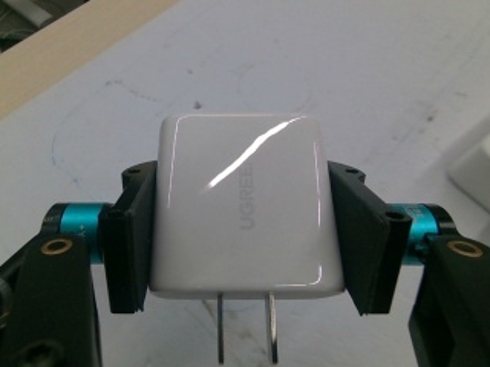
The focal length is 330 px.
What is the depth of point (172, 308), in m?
0.166
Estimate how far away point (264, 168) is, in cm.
9.6
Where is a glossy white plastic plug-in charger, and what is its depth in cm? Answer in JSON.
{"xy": [247, 240], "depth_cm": 8.9}
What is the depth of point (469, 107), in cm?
21.3
